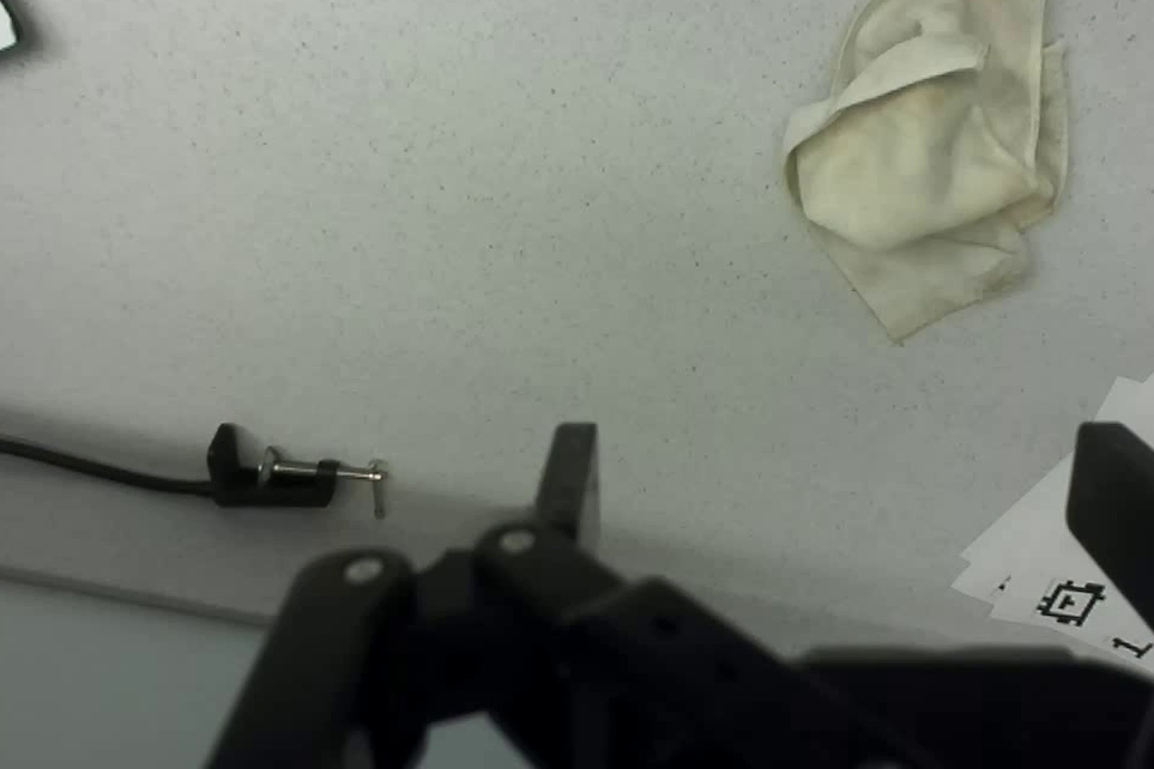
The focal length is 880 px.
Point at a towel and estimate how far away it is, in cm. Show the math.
Location: (925, 153)
Edges: (785, 161), (1065, 118)
Span in the image = √((1065 − 785)² + (161 − 118)²) = 283 px
Physical span ≈ 15.1 cm
Distance = focal length × physical span / span in the image = 880 × 15.1 / 283 = 47.0 cm
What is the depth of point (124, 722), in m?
0.502
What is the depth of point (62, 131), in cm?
51.6
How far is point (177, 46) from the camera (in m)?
0.488
